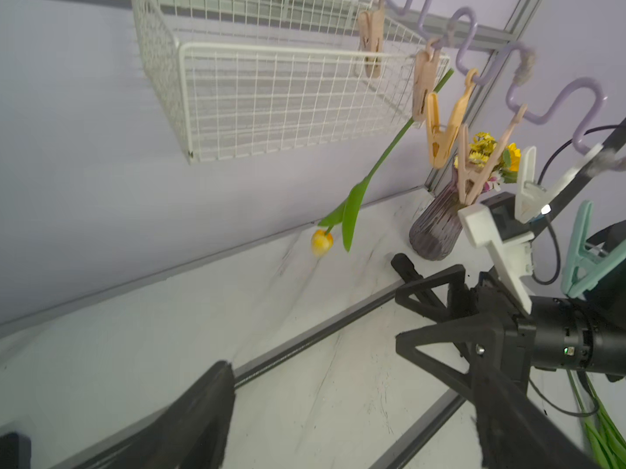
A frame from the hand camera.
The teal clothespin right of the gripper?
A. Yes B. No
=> A.
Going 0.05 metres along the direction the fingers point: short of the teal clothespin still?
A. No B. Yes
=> B.
